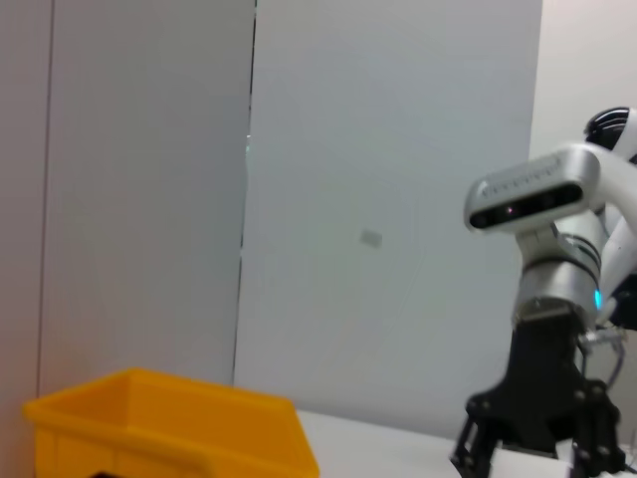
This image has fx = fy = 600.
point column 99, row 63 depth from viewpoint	58.7 centimetres.
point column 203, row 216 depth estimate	79.6 centimetres.
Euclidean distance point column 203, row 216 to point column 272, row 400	31.7 centimetres.
